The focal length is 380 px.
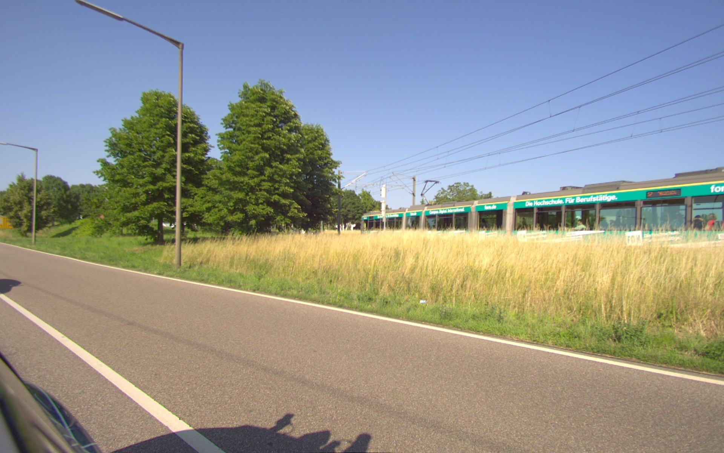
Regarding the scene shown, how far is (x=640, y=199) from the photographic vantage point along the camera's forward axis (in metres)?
15.6

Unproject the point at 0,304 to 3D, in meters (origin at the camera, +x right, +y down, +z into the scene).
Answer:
(-7.49, 1.62, 7.92)

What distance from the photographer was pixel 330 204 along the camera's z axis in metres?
31.3

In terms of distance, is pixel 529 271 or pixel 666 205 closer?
pixel 529 271

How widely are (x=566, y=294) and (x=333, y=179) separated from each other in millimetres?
26694

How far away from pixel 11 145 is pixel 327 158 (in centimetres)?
2821

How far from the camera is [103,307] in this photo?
24.3ft

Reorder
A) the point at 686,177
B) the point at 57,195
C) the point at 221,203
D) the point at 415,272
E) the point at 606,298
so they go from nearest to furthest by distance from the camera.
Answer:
the point at 606,298 < the point at 415,272 < the point at 686,177 < the point at 221,203 < the point at 57,195

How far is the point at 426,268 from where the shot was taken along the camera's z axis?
9931 millimetres

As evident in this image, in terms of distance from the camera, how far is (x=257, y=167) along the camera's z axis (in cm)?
2320

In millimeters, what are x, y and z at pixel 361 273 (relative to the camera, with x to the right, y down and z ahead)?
(145, 1204, 9751)

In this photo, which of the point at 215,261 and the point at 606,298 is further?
the point at 215,261

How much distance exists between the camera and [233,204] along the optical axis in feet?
76.4

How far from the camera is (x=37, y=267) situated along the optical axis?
16.8m

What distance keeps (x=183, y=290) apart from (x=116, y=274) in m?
6.11

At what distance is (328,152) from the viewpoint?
31.4 m

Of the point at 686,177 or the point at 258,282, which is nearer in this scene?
the point at 258,282

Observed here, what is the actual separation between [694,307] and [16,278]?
18.0m

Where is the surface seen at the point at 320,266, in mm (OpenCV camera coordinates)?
(-1031, 1141, 10771)

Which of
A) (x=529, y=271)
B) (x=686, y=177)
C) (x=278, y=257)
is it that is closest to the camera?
(x=529, y=271)

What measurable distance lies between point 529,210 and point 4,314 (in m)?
21.5

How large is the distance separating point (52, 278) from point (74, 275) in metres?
0.69

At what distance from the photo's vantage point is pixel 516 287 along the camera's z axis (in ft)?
25.2
